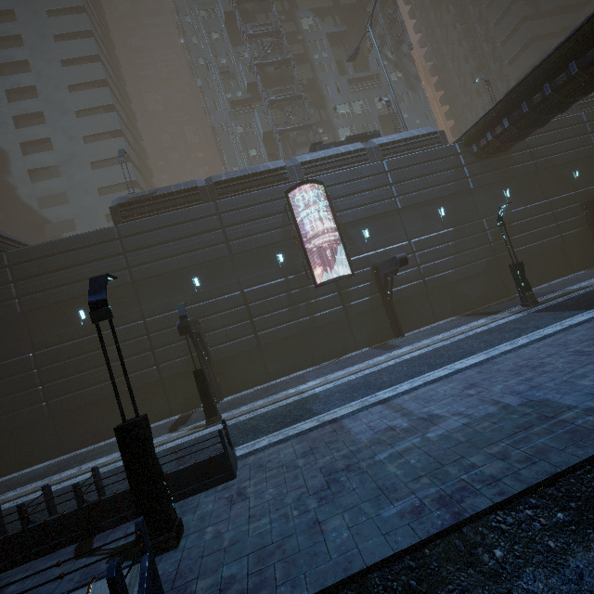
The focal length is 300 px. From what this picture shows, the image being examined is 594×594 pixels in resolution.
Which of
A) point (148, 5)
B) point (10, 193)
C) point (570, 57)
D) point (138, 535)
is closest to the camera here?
point (138, 535)

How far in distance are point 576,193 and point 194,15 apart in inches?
1794

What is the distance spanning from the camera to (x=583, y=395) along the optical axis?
20.7 feet

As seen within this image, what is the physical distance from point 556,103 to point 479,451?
2066cm

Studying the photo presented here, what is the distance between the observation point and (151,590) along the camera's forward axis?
165 inches

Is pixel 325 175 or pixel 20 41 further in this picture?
pixel 20 41

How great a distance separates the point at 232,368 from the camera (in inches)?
717

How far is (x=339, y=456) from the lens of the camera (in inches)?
278

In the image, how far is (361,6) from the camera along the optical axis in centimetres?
3866

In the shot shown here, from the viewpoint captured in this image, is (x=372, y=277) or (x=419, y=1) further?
(x=419, y=1)

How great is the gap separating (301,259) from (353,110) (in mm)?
27975

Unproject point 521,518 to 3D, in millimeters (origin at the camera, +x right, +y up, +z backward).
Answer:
(3222, -3182, -4270)

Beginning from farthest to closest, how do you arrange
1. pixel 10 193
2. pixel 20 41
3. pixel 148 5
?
pixel 148 5
pixel 20 41
pixel 10 193

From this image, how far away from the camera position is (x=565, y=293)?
54.0ft

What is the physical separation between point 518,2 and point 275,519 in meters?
62.0

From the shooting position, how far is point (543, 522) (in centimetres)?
423

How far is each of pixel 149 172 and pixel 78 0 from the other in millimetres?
18217

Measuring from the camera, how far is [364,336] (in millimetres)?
19641

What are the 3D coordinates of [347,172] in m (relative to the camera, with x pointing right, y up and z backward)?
(3.48, 8.58, -20.42)

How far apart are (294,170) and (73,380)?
1852 centimetres

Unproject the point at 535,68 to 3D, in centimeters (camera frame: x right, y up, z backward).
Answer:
(1279, 1225, -1590)

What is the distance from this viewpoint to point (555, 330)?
10977 mm

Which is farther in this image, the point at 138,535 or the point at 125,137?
the point at 125,137
